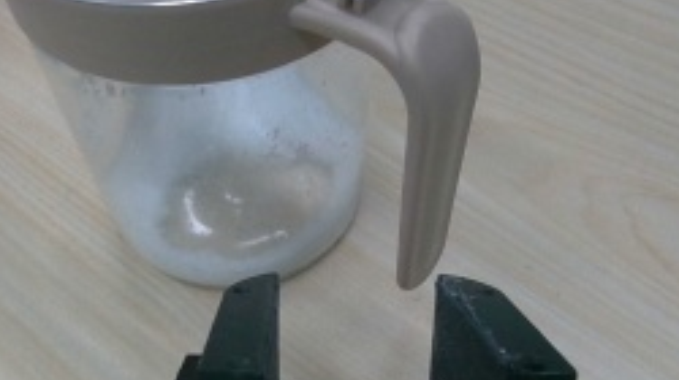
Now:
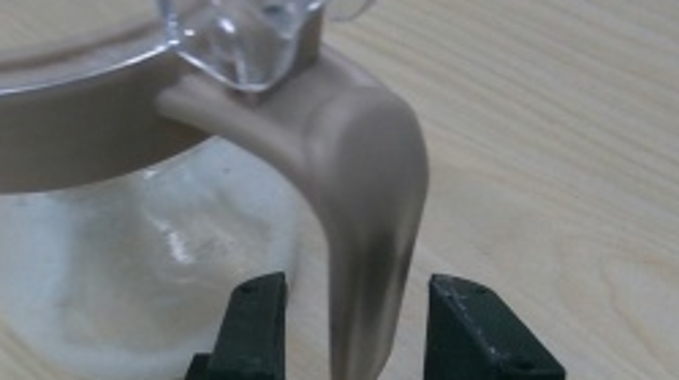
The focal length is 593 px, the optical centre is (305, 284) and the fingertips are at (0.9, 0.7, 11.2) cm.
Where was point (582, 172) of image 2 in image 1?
[608, 125]
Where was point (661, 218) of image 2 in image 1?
[678, 163]
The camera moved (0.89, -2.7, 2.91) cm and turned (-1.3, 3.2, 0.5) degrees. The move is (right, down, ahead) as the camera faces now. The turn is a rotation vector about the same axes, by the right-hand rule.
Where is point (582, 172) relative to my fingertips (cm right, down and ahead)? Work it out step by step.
Match in image 1: (608, 125)
Lens distortion: small
With the camera's turn undone = (608, 125) rotated by (1.3, -3.2, -0.5) degrees = (568, 112)
Disparity in y = 112 - 172 = -60 px
Pixels from centre = 112 - 284 = -172 px
Depth = (focal length · move down - pixels from centre · move ahead) / disparity = (593 · (-2.7) - (-172) · 2.91) / (-60) = (-1601.1 - (-500.52)) / (-60) = -1100.58 / (-60) = 18.3 cm
Right of the camera = (x - centre x) · depth / focal length = (582 - 305) · 18.3 / 593 = 8.5 cm
Down from the camera = (y - centre y) · depth / focal length = (172 - 284) · 18.3 / 593 = -3.5 cm
From the fingertips = (right, down, depth) - fingertips = (8.5, -3.5, 18.3) - (0.9, 0.7, 11.2) = (7.6, -4.2, 7.1) cm
Between the fingers? no
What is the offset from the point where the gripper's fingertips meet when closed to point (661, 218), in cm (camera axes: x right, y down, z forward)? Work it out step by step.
Match in image 1: (678, 163)
Lens distortion: small
With the camera's turn undone = (678, 163) rotated by (1.3, -3.2, -0.5) degrees = (634, 150)
Disparity in y = 150 - 218 = -68 px
Pixels from centre = 150 - 284 = -134 px
Depth = (focal length · move down - pixels from centre · move ahead) / disparity = (593 · (-2.7) - (-134) · 2.91) / (-68) = (-1601.1 - (-389.94)) / (-68) = -1211.16 / (-68) = 17.8 cm
Right of the camera = (x - centre x) · depth / focal length = (661 - 305) · 17.8 / 593 = 10.7 cm
Down from the camera = (y - centre y) · depth / focal length = (218 - 284) · 17.8 / 593 = -2.0 cm
From the fingertips = (right, down, depth) - fingertips = (10.7, -2.0, 17.8) - (0.9, 0.7, 11.2) = (9.8, -2.7, 6.6) cm
Between the fingers? no
